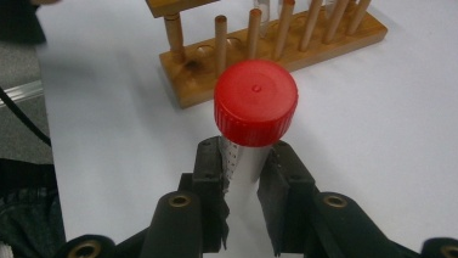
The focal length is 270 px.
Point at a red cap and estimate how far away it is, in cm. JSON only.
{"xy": [256, 95], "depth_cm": 5.1}
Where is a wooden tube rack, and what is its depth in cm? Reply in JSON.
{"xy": [192, 73], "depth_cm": 25.5}
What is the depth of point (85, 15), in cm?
33.8
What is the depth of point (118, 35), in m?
0.313
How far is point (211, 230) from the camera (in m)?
0.078
